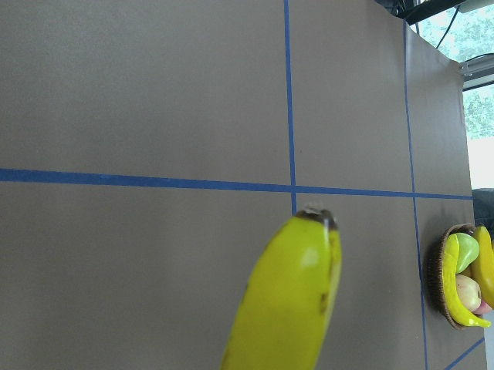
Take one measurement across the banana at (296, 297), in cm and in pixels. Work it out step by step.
Actual span ≈ 3.7 cm
Edge pixels: (248, 282), (332, 308)
Apparent span = √((332 - 248)² + (308 - 282)²) = 88 px
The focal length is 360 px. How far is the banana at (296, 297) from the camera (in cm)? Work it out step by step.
Depth = focal length · actual span / apparent span = 360 · 3.7 / 88 = 15.1 cm
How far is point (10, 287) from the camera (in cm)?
27.8
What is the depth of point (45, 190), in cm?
30.0
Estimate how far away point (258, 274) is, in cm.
15.3
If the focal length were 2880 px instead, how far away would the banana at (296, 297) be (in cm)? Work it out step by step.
Depth = focal length · actual span / apparent span = 2880 · 3.7 / 88 = 121.1 cm
